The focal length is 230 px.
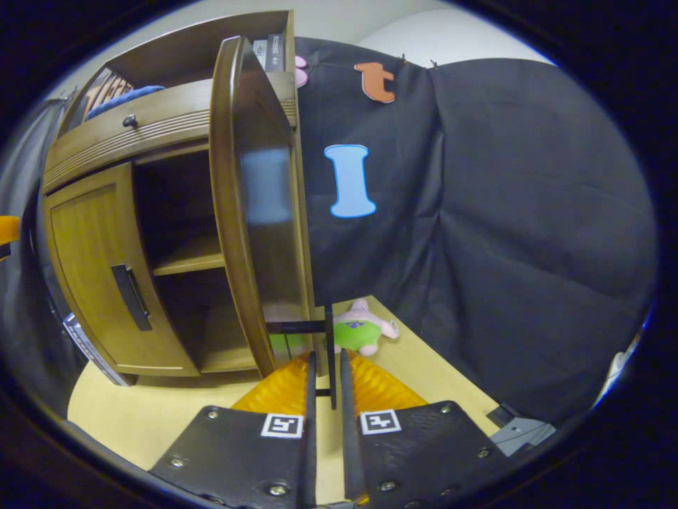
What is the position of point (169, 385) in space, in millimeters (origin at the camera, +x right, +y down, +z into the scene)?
(-390, 352, 325)

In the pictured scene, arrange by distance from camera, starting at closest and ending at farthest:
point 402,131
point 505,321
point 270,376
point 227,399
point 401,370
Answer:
point 270,376
point 227,399
point 401,370
point 505,321
point 402,131

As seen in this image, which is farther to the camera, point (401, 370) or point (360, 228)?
point (360, 228)

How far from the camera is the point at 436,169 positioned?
0.859m

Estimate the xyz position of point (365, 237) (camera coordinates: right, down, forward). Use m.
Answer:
(0.100, -0.071, 0.837)

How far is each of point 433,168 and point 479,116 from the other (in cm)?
36.8

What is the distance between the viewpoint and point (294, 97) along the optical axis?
0.285m

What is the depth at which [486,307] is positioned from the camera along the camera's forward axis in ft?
2.381

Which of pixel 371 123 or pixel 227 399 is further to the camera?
pixel 371 123

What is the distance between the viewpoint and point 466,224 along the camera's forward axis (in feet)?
2.626

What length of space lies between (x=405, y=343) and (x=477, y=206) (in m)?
0.634

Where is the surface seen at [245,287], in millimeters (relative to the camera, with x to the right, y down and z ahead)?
(-50, 20, 112)

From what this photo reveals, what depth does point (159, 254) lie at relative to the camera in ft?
1.242

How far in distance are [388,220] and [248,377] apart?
753mm

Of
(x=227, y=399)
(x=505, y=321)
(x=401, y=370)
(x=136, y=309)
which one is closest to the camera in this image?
(x=136, y=309)

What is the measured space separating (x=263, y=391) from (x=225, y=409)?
2.8cm

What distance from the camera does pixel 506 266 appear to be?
64.0cm

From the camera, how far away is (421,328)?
3.603 feet

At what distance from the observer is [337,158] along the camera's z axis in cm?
71.1

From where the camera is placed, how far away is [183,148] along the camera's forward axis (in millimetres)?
254

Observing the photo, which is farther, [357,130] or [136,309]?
[357,130]

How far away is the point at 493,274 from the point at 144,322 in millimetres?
998

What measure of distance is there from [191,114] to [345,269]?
0.735m
